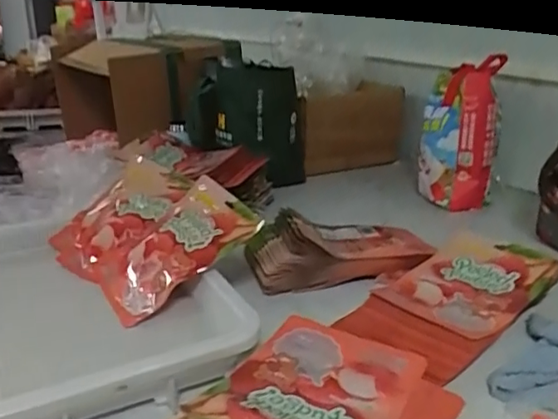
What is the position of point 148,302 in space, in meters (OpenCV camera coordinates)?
(-0.167, 0.118, 0.737)

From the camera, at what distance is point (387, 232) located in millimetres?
962

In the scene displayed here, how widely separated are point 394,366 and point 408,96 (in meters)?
1.178

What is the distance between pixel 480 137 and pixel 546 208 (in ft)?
0.717

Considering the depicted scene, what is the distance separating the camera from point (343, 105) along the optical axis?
4.500 feet

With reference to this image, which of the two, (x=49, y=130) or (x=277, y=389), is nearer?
(x=277, y=389)

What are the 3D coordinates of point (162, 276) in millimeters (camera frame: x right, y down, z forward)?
(-150, 86, 743)

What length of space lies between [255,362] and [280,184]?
0.710 metres

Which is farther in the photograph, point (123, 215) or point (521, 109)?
point (521, 109)

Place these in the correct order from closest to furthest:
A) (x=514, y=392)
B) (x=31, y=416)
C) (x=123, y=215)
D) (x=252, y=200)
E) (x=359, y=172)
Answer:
(x=31, y=416)
(x=514, y=392)
(x=123, y=215)
(x=252, y=200)
(x=359, y=172)

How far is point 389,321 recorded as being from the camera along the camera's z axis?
0.723 metres

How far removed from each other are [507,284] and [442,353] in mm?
169

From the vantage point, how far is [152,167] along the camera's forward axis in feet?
3.361

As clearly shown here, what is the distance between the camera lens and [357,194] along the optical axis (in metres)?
1.351

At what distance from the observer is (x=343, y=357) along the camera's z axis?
2.018 feet

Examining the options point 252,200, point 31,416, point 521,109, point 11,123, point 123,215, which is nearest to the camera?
point 31,416

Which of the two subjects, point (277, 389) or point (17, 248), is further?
point (17, 248)

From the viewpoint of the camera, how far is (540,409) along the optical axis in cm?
59.0

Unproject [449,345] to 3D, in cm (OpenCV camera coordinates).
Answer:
(20.1, 16.0, 68.0)

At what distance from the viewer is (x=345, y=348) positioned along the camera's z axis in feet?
2.093

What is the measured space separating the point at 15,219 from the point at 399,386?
2.285 feet

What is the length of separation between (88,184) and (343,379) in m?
0.655

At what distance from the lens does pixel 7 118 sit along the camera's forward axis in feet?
5.708
